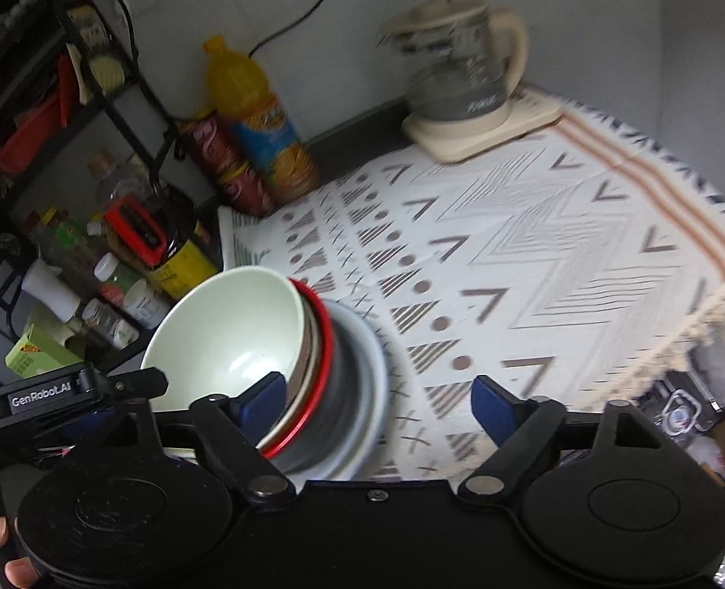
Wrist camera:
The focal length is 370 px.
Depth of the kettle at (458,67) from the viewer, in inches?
14.5 inches.
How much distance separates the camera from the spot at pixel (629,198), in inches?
12.4 inches.
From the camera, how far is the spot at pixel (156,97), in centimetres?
42.7 centimetres.
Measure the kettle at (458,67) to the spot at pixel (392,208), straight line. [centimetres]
19.7 centimetres.
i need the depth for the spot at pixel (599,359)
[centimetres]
25.0 centimetres.
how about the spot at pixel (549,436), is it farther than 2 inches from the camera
Yes.
